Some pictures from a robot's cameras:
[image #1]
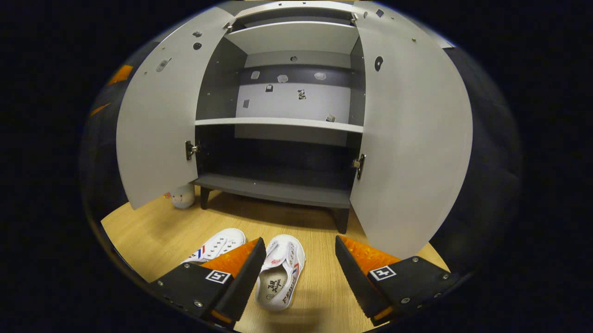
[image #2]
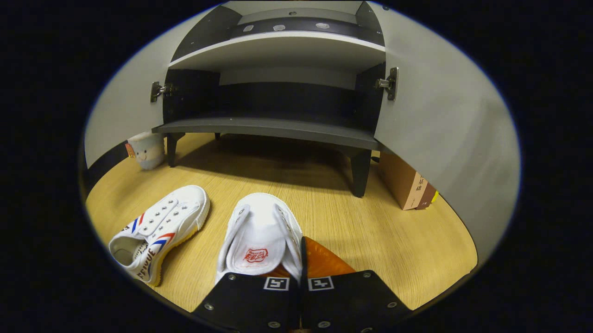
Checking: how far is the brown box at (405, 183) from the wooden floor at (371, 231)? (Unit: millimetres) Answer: 127 millimeters
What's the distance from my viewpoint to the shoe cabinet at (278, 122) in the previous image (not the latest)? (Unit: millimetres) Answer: 303 millimeters
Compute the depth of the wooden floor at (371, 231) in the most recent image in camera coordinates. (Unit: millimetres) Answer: 188 millimeters
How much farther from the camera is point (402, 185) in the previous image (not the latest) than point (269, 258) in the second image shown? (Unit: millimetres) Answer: 55 millimeters
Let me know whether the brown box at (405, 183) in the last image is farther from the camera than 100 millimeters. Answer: Yep
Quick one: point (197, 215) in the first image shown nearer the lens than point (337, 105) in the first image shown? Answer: Yep
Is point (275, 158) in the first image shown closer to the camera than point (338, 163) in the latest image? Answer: Nope
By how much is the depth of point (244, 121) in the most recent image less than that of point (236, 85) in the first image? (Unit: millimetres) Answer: 286 millimeters
